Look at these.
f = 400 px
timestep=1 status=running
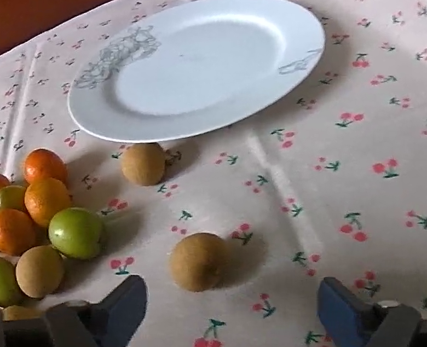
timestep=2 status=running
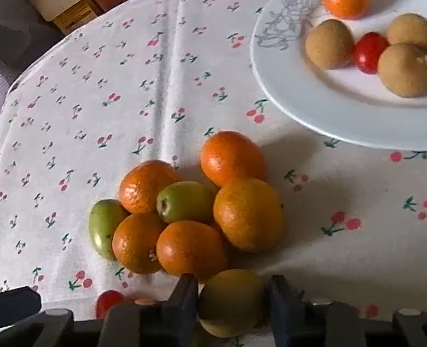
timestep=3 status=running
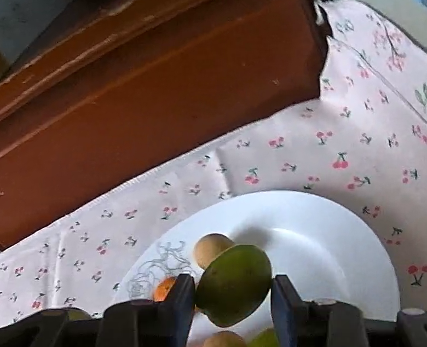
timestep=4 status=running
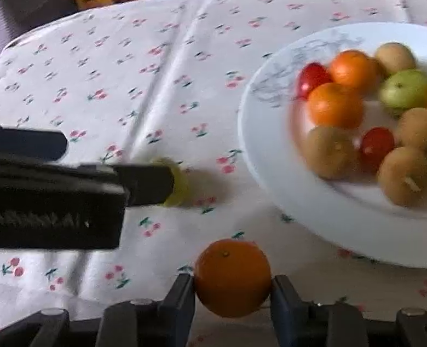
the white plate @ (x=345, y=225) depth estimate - 181 mm
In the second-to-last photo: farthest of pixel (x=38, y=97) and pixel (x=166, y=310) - Pixel (x=38, y=97)
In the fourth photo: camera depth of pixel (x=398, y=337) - 78 mm
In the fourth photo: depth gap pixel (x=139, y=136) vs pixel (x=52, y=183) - 151 mm
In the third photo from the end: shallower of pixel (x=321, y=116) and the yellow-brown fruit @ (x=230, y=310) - The yellow-brown fruit @ (x=230, y=310)
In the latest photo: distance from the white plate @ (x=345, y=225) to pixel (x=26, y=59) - 376 mm
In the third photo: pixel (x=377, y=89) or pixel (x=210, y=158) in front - Pixel (x=377, y=89)
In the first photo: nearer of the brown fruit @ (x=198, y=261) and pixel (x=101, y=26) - The brown fruit @ (x=198, y=261)
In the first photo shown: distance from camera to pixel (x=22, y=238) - 226 mm
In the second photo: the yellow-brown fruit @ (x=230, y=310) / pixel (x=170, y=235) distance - 55 mm
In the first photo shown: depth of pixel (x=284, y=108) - 267 mm
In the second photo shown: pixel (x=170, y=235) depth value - 178 mm
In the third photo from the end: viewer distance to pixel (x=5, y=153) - 368 mm
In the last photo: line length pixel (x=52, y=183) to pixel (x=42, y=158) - 119 mm
